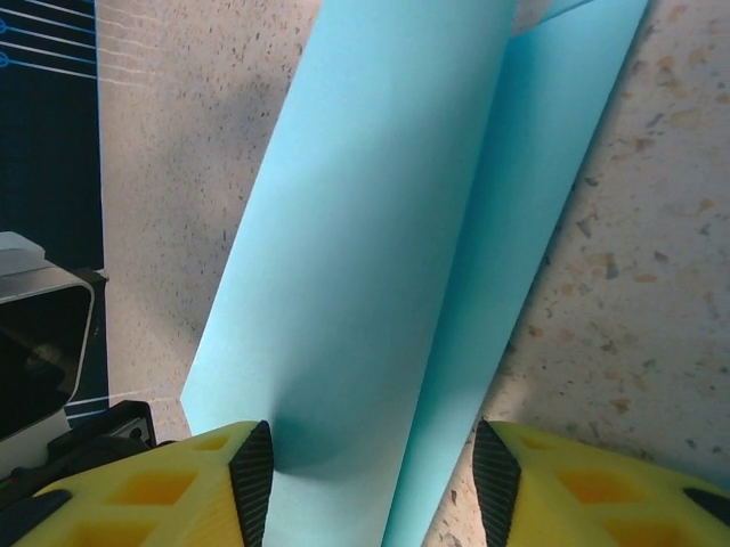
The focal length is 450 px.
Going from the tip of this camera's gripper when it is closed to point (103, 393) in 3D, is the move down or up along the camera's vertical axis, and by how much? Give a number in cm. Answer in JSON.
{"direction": "down", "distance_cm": 12.6}

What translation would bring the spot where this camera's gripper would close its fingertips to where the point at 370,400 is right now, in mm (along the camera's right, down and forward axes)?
(-1, -8, 4)

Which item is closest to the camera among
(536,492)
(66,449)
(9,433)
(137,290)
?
(536,492)

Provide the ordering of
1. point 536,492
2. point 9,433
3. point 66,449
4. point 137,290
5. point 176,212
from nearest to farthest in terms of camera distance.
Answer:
point 536,492 → point 9,433 → point 66,449 → point 176,212 → point 137,290

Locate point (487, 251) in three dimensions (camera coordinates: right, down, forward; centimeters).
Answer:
(2.6, -0.6, 9.5)

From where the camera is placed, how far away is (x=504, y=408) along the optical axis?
99 millimetres

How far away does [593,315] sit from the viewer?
0.270 ft

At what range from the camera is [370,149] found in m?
0.086

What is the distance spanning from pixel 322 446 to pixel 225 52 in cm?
19.4

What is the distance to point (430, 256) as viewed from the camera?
91mm

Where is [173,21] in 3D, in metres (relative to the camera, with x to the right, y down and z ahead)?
(-0.121, -0.161, 0.276)

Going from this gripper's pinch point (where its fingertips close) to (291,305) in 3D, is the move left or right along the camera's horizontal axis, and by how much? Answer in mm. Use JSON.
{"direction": "left", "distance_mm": 17}

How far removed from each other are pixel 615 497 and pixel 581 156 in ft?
0.190

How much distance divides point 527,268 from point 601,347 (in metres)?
0.020

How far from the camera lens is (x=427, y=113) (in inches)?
3.28

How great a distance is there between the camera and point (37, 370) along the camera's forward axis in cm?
11.7

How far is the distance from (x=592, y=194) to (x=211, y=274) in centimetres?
20.3

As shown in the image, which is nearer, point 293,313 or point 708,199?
point 708,199

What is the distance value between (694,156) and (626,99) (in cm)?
1.5

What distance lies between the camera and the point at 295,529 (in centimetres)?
10.9

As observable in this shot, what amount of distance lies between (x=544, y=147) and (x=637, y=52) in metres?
0.020

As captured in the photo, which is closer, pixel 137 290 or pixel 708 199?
pixel 708 199

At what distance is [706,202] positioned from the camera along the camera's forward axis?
0.223 feet

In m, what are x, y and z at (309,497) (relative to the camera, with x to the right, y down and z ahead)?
(-0.013, 0.051, 0.104)

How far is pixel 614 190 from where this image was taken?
0.078 meters

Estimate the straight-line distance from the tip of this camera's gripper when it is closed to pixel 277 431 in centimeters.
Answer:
2.2

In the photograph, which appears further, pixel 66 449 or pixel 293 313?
pixel 66 449
